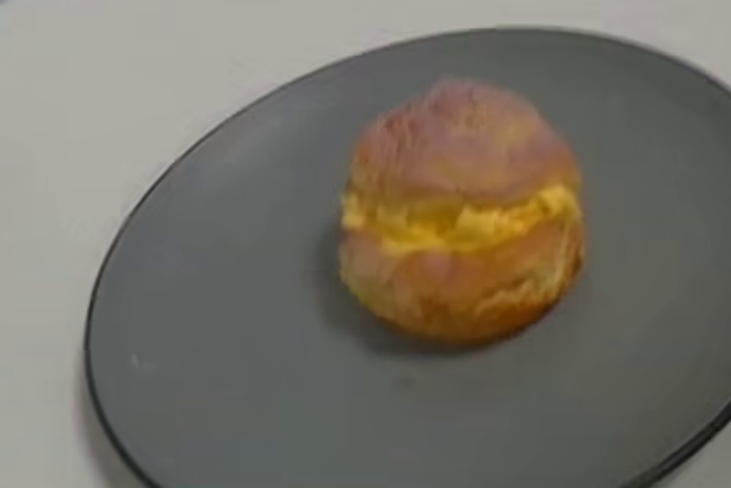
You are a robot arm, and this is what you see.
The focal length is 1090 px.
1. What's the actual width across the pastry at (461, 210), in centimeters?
6.9 cm
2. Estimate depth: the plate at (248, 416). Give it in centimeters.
32.4 cm
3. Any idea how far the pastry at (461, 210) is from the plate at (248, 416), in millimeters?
91 mm
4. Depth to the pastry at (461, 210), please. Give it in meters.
0.290 m
